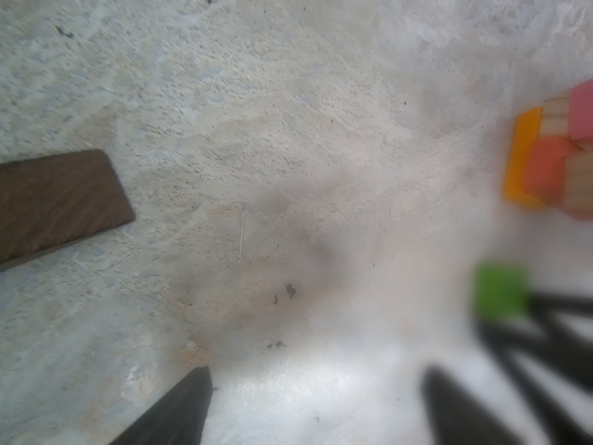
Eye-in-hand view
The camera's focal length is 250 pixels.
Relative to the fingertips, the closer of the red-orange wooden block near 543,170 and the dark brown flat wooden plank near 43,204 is the dark brown flat wooden plank.
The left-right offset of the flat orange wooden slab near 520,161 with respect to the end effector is 13.8cm right.
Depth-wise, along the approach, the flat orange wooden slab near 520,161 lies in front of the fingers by 10.7cm.
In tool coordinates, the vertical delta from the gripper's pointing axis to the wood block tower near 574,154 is 6.3cm up.
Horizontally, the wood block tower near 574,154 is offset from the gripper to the right.
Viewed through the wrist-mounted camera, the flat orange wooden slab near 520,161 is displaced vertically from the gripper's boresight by 5.5cm up.
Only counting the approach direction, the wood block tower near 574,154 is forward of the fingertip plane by 8.5cm.
